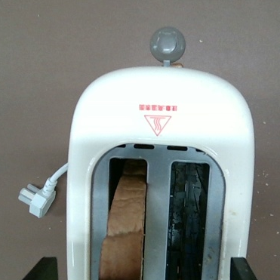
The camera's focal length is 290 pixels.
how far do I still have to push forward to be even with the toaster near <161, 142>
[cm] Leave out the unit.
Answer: 3.0
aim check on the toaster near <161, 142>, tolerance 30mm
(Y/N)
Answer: N
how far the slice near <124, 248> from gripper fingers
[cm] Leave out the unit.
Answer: 3.2
